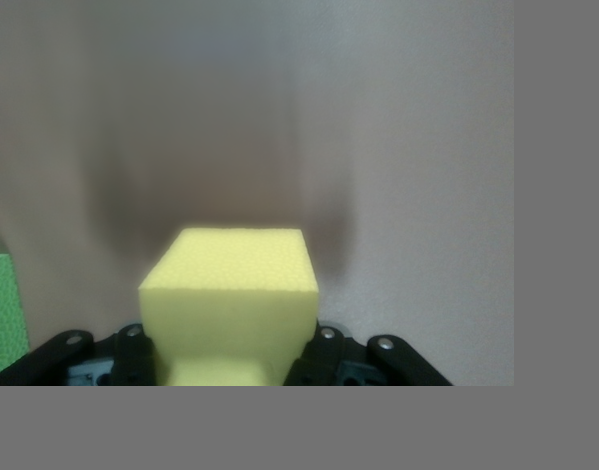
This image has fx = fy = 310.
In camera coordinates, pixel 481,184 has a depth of 153 mm.
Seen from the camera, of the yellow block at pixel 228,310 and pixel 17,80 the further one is pixel 17,80.
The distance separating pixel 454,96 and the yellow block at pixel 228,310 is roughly 144 mm.
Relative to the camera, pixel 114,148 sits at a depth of 167 mm.
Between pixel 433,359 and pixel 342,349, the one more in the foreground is pixel 342,349.
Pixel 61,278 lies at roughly 179 mm from the camera.
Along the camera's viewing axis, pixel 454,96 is 150 mm out.
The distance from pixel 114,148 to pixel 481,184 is 191 mm.
